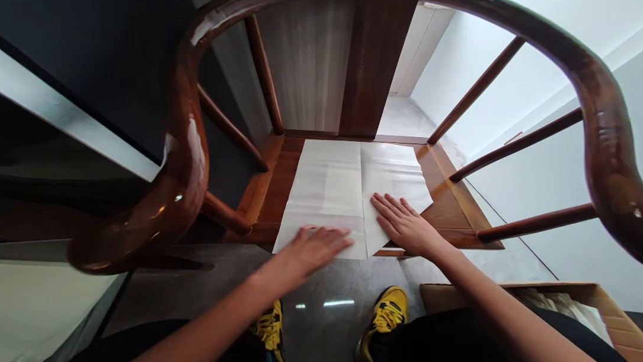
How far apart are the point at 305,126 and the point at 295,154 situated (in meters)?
0.233

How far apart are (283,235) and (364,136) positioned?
45.6 centimetres

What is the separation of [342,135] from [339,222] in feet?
1.228

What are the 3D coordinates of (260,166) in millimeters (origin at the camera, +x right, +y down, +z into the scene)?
(-148, -49, 467)

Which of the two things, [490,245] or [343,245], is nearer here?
[343,245]

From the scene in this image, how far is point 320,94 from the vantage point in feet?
1.890

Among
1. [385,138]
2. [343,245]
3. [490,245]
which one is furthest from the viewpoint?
[385,138]

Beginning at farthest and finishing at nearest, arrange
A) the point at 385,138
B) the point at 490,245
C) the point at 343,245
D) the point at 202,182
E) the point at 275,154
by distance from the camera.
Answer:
1. the point at 385,138
2. the point at 275,154
3. the point at 490,245
4. the point at 343,245
5. the point at 202,182

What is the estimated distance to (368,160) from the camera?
534 mm

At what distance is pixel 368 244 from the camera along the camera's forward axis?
0.369 metres

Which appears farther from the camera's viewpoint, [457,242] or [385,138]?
[385,138]

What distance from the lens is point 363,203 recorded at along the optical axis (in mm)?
435

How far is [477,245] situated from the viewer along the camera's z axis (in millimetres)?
388

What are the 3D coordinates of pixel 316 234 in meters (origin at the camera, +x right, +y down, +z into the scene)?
(-0.008, 0.126, 0.338)

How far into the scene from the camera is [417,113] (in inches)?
69.49

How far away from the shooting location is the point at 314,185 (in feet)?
1.530

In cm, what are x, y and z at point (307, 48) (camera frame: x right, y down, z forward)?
(-3.3, -43.5, 46.0)

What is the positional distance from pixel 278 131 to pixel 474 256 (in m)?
1.143

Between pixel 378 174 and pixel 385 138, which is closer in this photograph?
pixel 378 174

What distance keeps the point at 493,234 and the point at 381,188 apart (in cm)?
24.7

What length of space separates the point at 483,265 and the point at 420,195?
0.769m

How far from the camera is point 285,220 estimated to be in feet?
1.304

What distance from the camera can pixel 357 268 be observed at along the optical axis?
2.538ft
